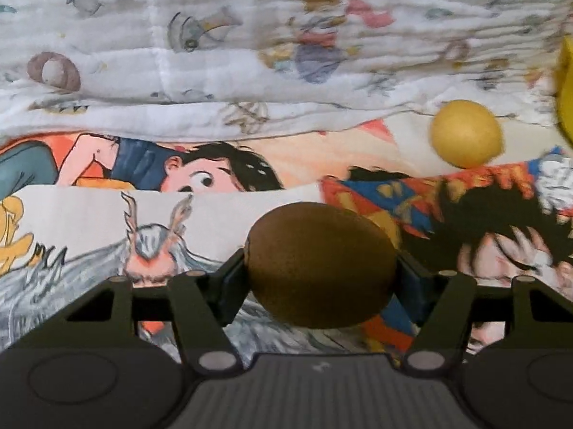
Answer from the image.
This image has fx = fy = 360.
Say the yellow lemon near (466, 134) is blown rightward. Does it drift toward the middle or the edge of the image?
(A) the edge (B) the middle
(A) the edge
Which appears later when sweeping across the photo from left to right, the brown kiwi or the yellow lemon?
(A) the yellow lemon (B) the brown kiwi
(A) the yellow lemon
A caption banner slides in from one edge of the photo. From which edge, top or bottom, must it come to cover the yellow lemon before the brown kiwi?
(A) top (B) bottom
(A) top
